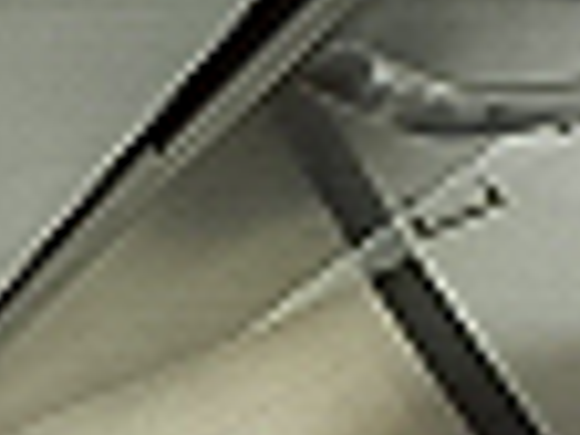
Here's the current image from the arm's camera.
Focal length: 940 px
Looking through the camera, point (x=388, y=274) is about 165.0 centimeters away.
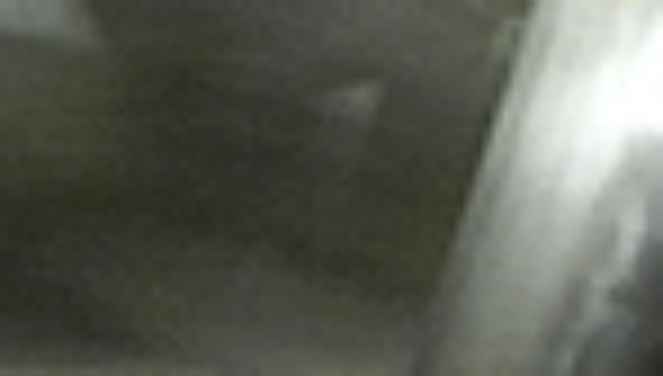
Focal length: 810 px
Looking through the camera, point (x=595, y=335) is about 7.9 centimeters away.
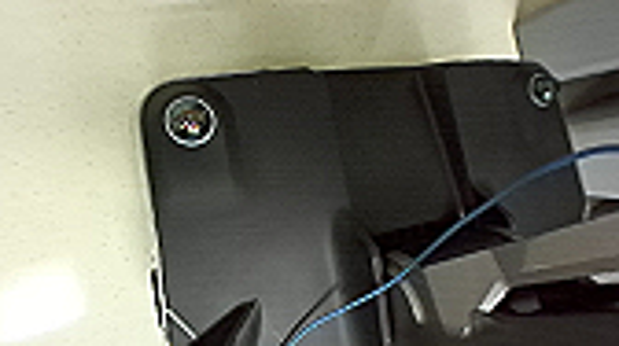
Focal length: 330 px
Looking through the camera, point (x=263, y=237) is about 37.3 centimeters away.
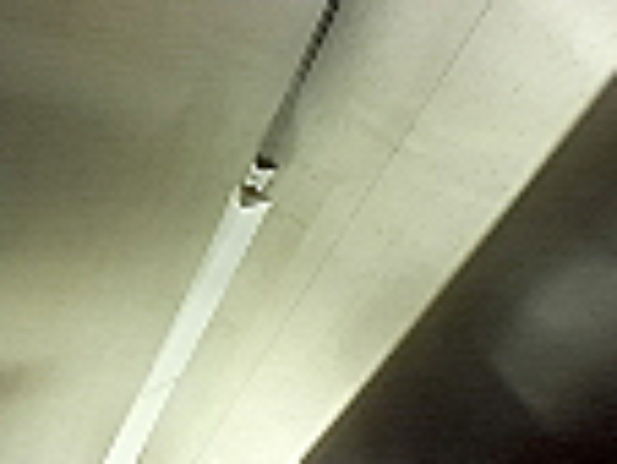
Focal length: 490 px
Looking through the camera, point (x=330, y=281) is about 88.5 centimeters away.
